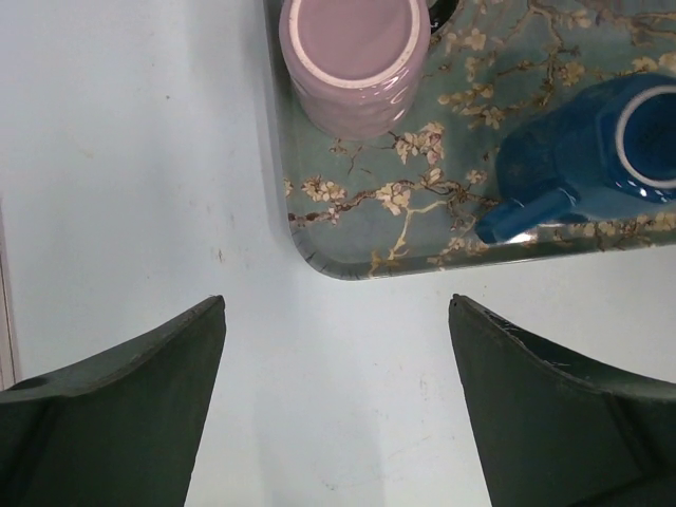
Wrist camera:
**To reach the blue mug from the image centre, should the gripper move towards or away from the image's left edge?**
Away from

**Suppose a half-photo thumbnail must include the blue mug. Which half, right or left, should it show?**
Right

